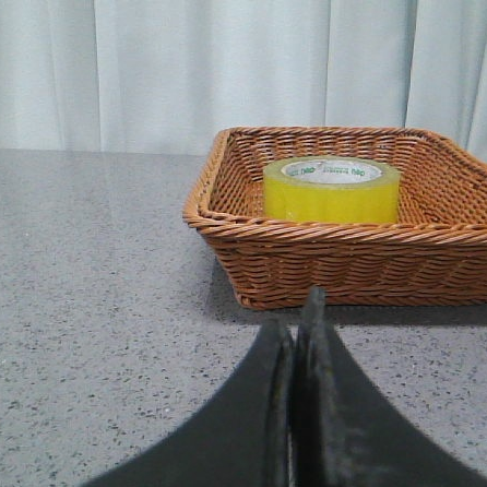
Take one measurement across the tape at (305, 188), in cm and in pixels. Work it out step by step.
Actual size ≈ 10.4 cm
Edge pixels: (263, 189), (398, 189)
Size in pixels = 398 − 263 = 135 px
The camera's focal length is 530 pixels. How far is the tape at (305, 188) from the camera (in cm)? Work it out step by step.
Distance from the camera = focal length × actual size ÷ size in pixels = 530 × 10.4 ÷ 135 = 40.8 cm
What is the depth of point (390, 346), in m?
0.310
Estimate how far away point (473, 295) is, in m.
0.347
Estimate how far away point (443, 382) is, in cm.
27.9
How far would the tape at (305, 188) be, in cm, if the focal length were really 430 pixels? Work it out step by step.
Distance from the camera = focal length × actual size ÷ size in pixels = 430 × 10.4 ÷ 135 = 33.1 cm
